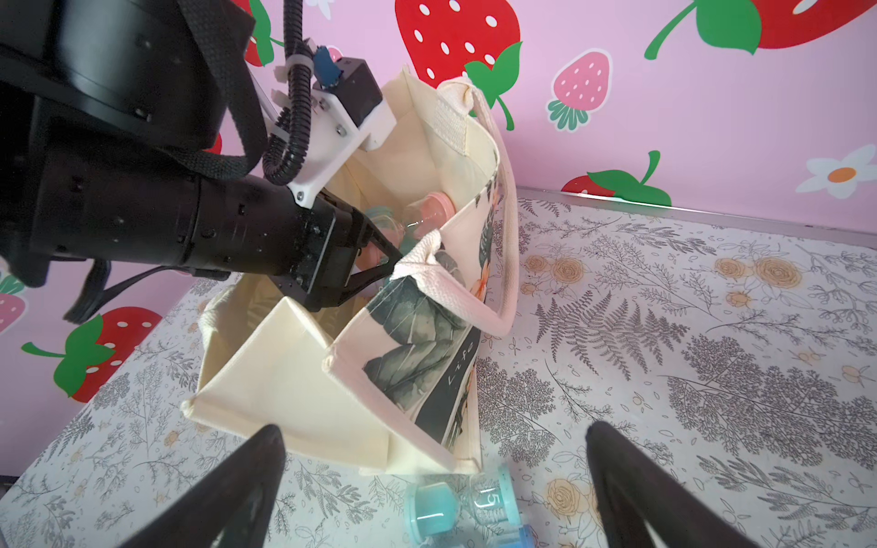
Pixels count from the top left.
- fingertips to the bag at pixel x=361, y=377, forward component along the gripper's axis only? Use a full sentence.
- Projected onto the approach axis, the distance from the fingertips to the bag at pixel x=361, y=377 comes to 5.1 centimeters.
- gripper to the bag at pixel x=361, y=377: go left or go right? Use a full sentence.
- Relative to the end effector, the bag at pixel x=361, y=377 falls on the left.
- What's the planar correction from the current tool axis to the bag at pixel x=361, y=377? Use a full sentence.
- To center the bag at pixel x=361, y=377 on the tool axis, the gripper moves 3.7 centimeters left and 2.5 centimeters down.
